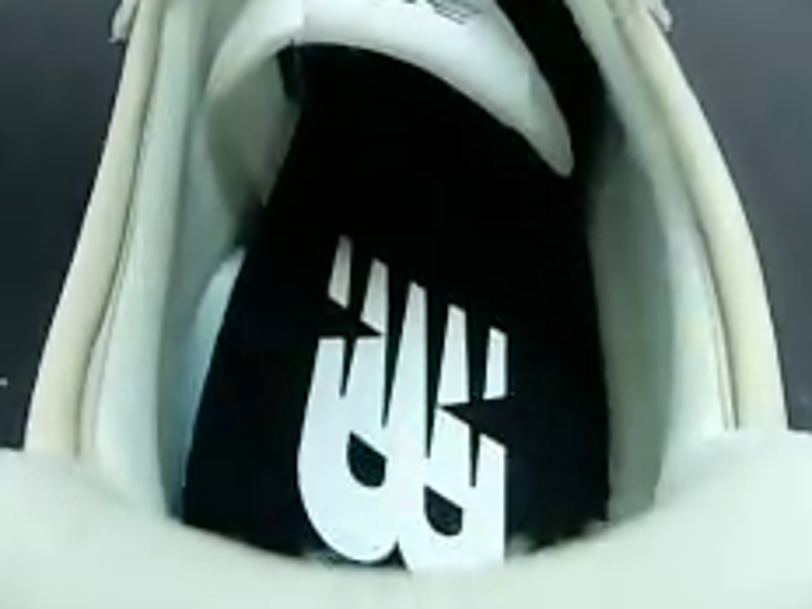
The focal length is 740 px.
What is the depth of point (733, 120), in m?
0.209
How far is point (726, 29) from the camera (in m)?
0.243
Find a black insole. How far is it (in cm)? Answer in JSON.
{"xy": [365, 463], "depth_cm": 9.8}
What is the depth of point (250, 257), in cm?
12.0
